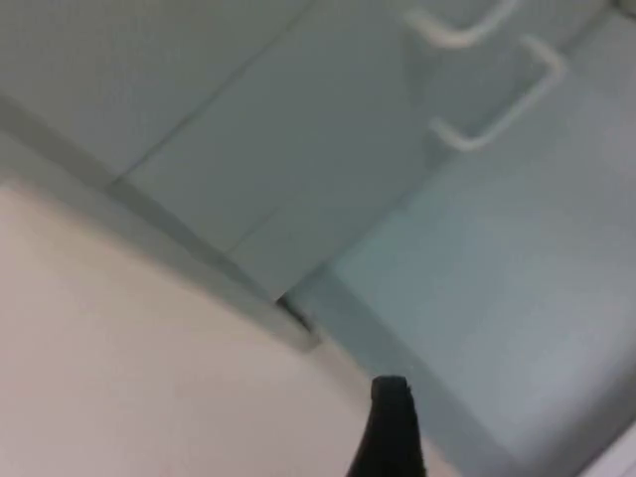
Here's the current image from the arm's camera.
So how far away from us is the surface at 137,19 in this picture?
15.4 cm
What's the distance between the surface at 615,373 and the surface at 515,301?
7.1 cm
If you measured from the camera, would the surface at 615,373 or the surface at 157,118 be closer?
The surface at 157,118
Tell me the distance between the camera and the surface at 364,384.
40.3 cm
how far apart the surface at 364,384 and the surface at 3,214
34.9 cm
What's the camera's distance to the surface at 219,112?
19.4 cm
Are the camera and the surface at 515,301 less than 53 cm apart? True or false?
True
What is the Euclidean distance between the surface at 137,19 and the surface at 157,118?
3.3 cm
